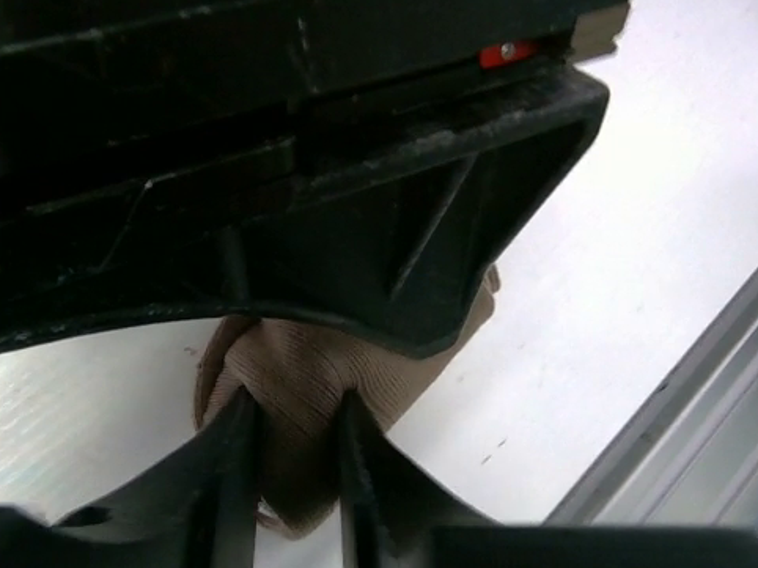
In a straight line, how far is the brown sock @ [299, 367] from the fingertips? Roughly 0.6 inches.
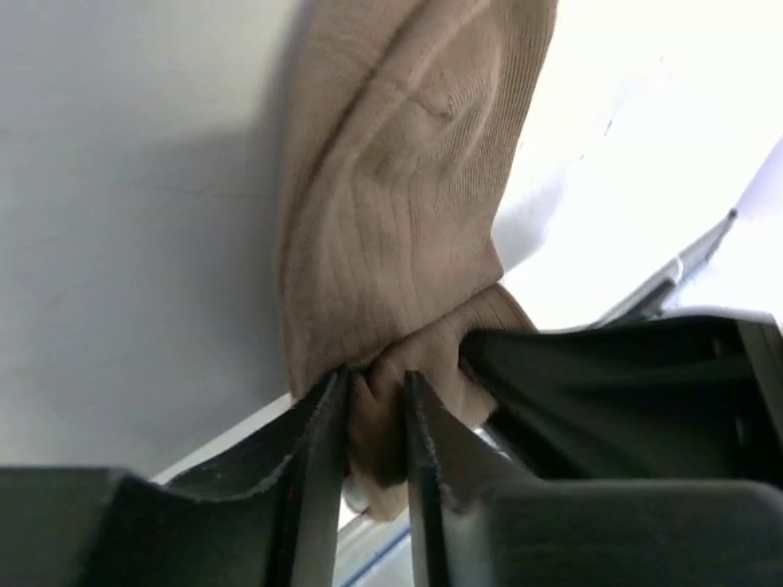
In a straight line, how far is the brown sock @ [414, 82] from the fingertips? Roughly 3.2 inches.
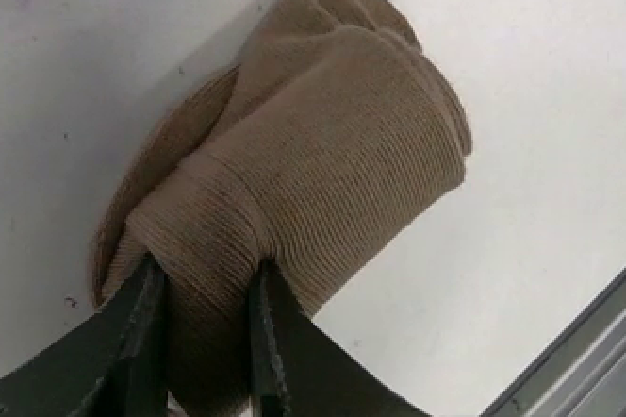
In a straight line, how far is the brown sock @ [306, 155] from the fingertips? Roughly 1.2 inches.
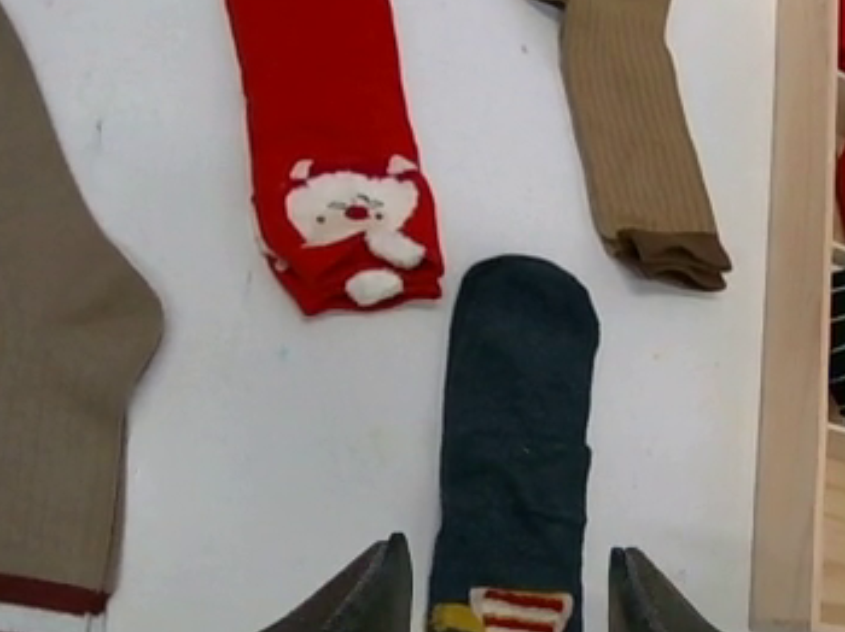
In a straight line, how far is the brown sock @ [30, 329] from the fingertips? Roughly 11.8 inches.
